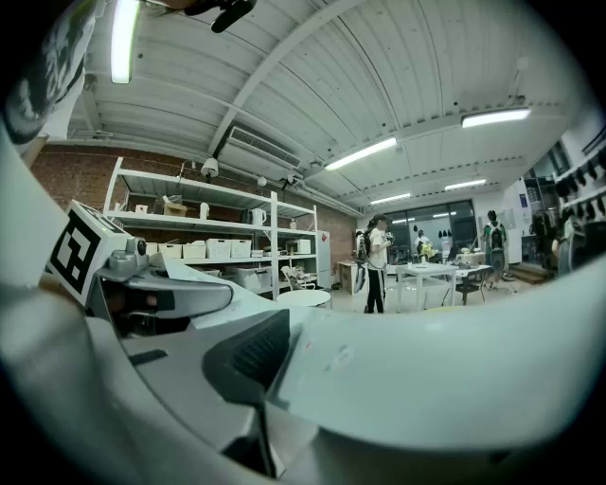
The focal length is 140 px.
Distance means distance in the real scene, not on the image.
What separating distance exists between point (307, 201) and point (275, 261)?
2.24 meters

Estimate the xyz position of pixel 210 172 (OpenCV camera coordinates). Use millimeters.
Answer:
(-1144, -825, 1499)

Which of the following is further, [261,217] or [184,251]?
[261,217]

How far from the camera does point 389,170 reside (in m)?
2.95

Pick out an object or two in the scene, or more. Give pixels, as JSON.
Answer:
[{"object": "tablecloth", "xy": [454, 364]}]

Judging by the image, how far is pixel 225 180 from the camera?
2.20 meters

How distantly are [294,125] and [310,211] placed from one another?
58.75 inches

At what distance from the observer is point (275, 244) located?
2.03 metres

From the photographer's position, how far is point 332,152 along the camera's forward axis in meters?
2.45

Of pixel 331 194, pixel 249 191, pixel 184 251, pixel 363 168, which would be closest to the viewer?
pixel 184 251

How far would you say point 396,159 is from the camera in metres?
2.48

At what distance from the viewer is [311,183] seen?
367.9 cm

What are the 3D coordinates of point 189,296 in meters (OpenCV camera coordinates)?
(-0.102, 0.052, 0.104)

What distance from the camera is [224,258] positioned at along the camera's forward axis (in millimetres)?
1534

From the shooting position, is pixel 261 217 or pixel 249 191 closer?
pixel 261 217

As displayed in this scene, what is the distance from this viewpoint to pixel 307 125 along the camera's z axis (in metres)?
1.79

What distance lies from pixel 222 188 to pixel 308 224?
7.691 ft

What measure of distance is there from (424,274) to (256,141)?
2.80 metres
